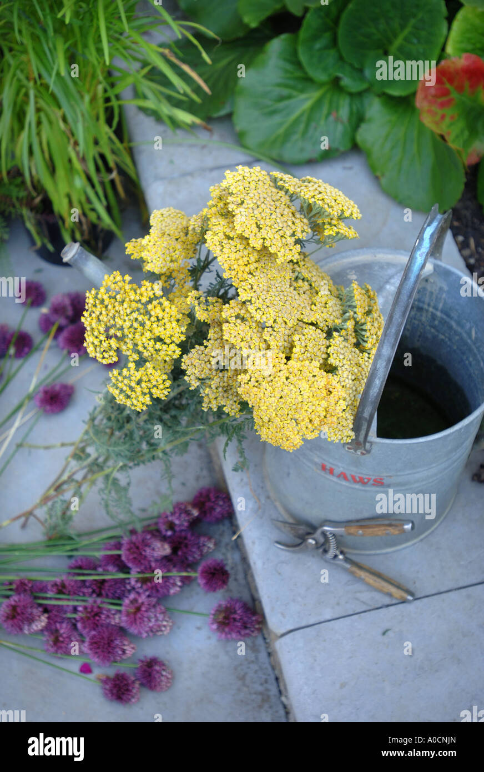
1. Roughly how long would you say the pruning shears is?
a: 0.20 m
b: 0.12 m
a
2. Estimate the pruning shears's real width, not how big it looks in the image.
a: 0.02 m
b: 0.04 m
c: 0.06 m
c
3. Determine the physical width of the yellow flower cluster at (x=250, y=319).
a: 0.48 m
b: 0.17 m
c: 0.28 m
c
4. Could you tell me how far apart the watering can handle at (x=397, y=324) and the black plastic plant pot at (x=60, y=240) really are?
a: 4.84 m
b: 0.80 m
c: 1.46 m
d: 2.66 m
b
